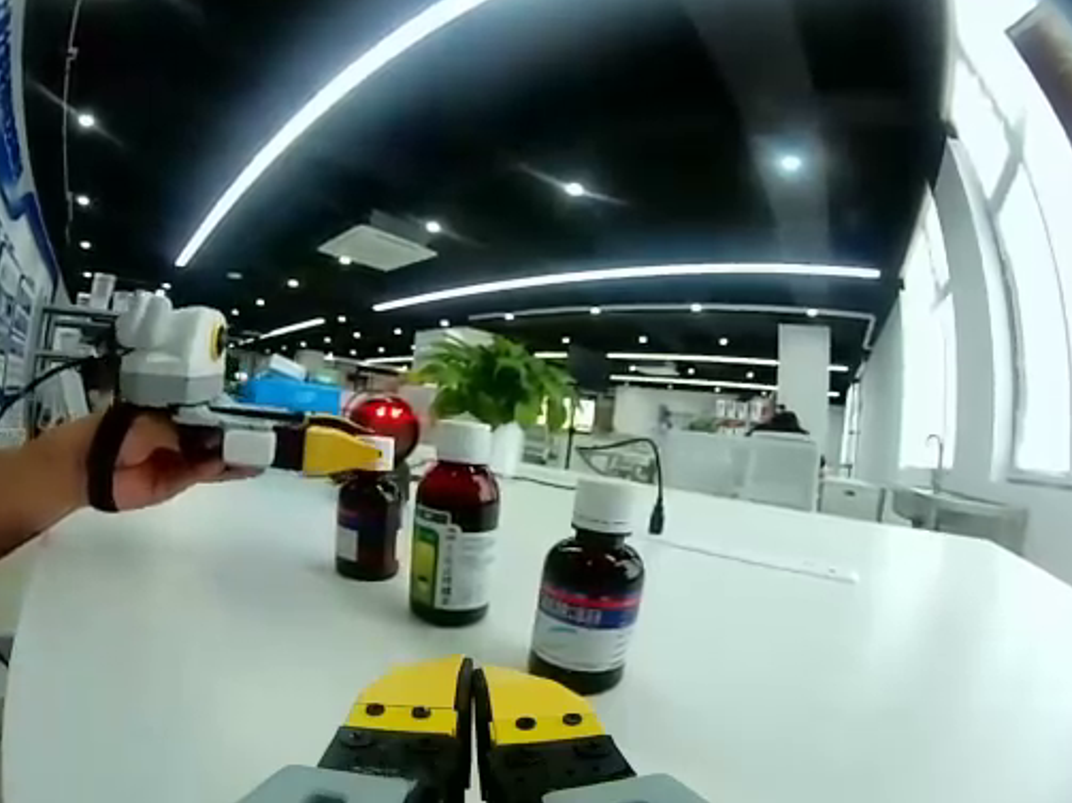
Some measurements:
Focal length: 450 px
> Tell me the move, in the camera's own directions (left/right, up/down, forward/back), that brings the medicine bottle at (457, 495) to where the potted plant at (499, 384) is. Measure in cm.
Right 4 cm, up 16 cm and forward 71 cm.
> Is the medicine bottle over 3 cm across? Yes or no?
Yes.
